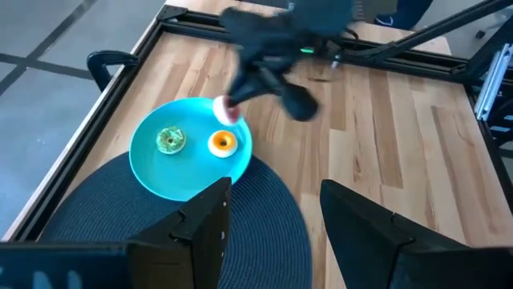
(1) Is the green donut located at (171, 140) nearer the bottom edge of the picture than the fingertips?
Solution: No.
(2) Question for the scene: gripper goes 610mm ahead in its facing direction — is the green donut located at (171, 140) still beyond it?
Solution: No.
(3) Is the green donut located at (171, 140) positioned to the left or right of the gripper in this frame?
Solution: Left.
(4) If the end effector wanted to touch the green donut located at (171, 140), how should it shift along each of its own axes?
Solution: Left by 161mm / down by 86mm / forward by 326mm.
